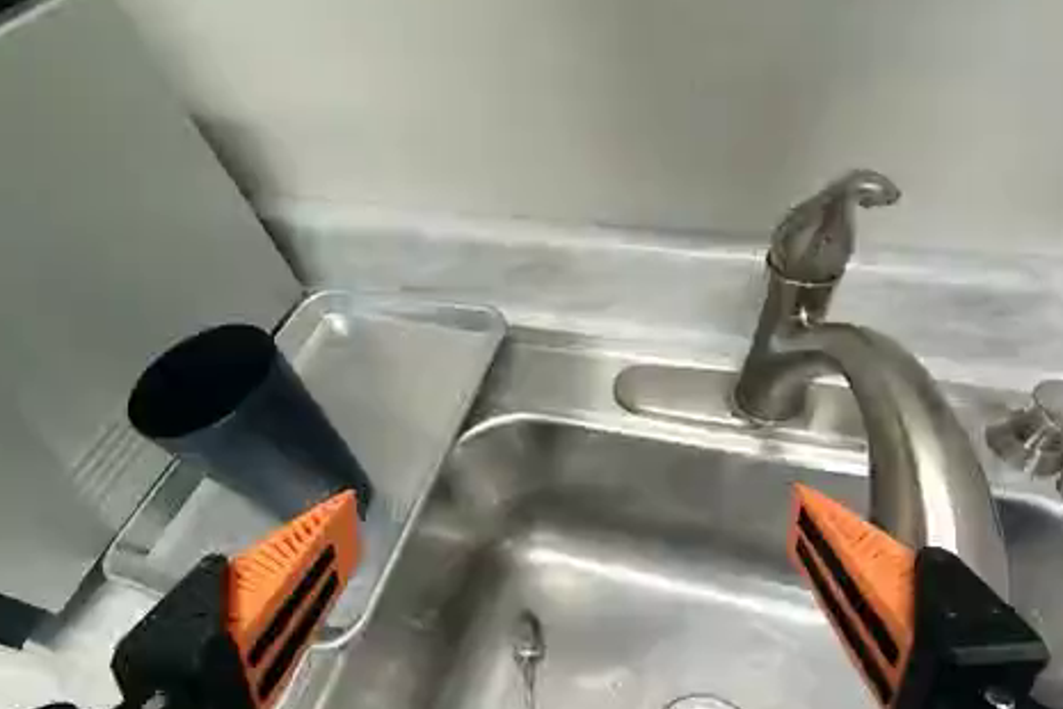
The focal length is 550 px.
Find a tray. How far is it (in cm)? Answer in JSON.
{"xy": [430, 323], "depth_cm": 57.4}
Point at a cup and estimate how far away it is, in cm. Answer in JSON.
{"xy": [254, 421], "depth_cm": 31.9}
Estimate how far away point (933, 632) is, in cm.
11.2
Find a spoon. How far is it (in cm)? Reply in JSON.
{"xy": [529, 703], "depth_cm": 53.7}
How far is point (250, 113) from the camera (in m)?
0.50
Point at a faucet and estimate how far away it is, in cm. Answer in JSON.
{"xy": [913, 428], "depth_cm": 22.1}
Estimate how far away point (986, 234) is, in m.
0.42
